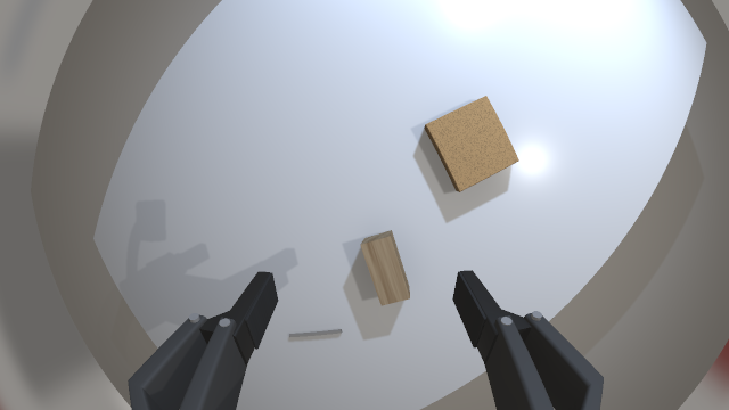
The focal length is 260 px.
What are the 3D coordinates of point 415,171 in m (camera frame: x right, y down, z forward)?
(0.060, -0.040, 0.306)

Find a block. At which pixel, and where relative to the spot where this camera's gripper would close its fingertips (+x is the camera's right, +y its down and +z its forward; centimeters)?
[385, 268], offset (2.3, 2.8, 16.1)

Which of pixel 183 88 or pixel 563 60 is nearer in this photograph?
pixel 563 60

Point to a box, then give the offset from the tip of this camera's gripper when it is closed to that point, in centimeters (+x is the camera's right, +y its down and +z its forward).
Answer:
(472, 144), offset (11.9, -11.0, 14.4)

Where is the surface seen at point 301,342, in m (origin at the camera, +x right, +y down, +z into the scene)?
(-0.096, 0.208, 0.355)

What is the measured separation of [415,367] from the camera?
1.092 feet

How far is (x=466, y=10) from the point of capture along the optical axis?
0.271 m

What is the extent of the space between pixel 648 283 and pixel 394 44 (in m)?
1.831

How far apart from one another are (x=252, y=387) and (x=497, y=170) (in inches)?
21.50

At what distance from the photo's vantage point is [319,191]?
0.326m

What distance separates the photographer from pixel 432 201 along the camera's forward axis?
1.005ft

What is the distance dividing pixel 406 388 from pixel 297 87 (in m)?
0.469

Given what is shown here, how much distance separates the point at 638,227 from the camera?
2.738 feet

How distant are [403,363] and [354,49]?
440mm

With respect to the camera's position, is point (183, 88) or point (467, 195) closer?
point (467, 195)

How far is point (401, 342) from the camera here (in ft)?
1.087

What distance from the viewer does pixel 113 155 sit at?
127.0 centimetres

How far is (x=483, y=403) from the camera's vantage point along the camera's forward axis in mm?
1053
